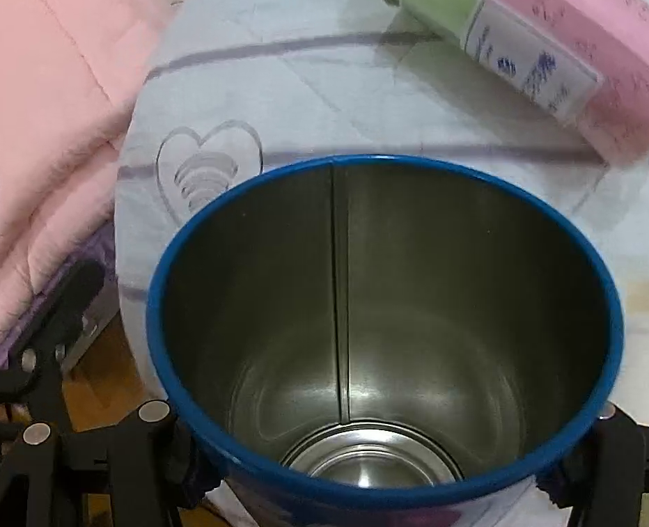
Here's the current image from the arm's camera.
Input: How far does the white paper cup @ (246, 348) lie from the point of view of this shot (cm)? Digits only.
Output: Not in the image
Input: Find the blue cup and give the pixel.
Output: (381, 369)
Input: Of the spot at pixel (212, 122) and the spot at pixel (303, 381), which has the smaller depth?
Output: spot at pixel (303, 381)
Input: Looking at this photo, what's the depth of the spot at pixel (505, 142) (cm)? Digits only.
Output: 19.4
